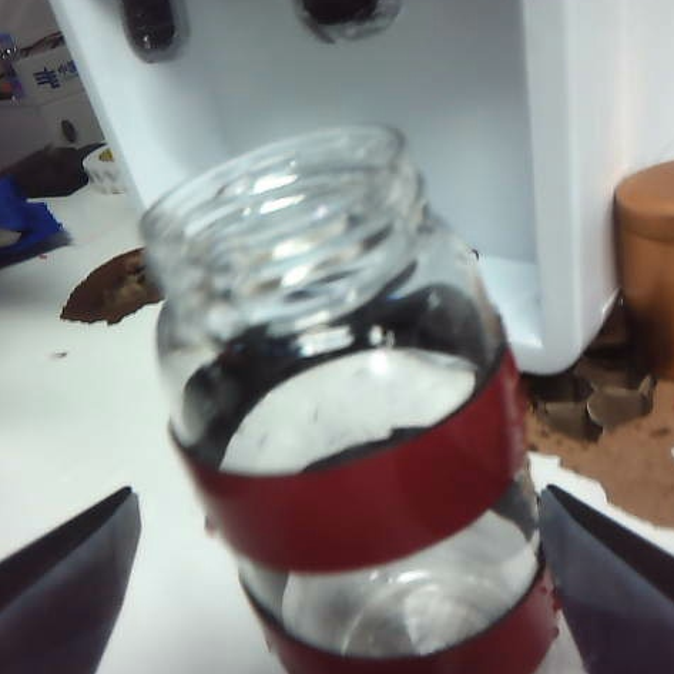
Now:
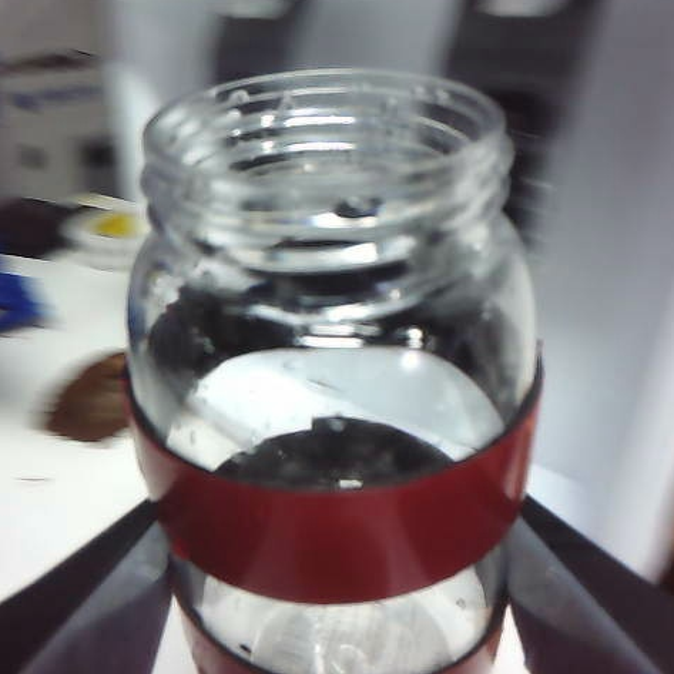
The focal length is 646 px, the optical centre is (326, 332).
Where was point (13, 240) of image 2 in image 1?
[37, 181]
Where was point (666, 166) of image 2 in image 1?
out of view
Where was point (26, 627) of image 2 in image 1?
on the gripper
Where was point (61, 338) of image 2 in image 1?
[84, 250]
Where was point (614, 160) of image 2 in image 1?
out of view
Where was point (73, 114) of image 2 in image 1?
hidden
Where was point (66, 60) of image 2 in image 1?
hidden
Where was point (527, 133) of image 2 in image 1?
out of view
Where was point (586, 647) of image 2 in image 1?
on the gripper
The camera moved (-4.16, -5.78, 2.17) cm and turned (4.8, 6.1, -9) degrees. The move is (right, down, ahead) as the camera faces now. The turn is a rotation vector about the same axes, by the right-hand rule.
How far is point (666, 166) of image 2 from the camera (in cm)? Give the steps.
Same point in image 1: out of view, so can't triangulate
Depth by eye ~ 18.1 cm
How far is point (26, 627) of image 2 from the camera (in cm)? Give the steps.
Same point in image 1: it moves with the camera, so can't triangulate
Depth by eye ~ 6.9 cm
